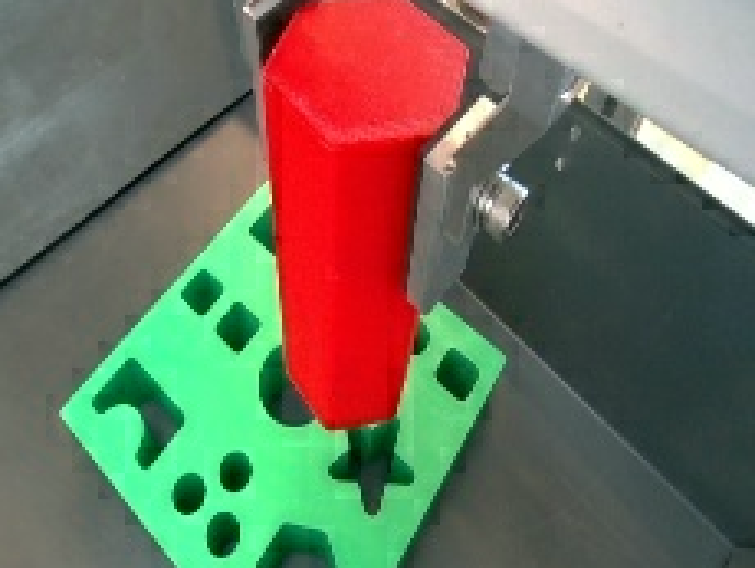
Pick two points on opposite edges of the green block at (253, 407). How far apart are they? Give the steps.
Physical size: about 22.3 cm
Edges: (149, 315), (406, 544)
Size in the image = sqrt((406 - 149)^2 + (544 - 315)^2) = 344 px
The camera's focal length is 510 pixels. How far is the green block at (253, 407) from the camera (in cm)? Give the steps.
Distance = focal length * physical size / size in the image = 510 * 22.3 / 344 = 33.1 cm
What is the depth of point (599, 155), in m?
0.326
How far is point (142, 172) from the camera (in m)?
0.522
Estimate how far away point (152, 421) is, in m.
0.391
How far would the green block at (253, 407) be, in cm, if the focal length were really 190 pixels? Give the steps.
Distance = focal length * physical size / size in the image = 190 * 22.3 / 344 = 12.3 cm
